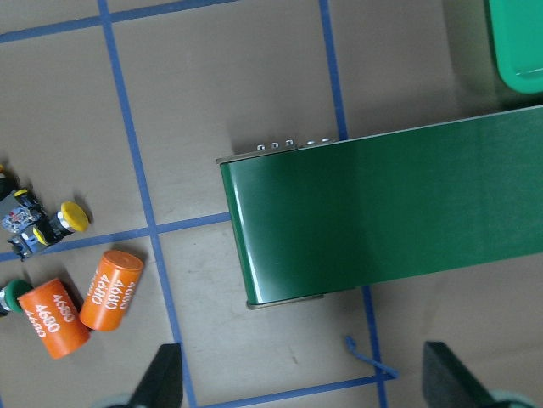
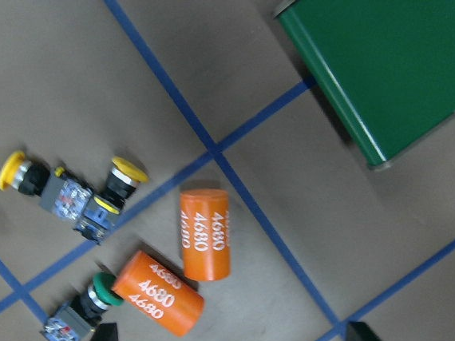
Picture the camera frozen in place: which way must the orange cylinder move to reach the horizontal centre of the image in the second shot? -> right
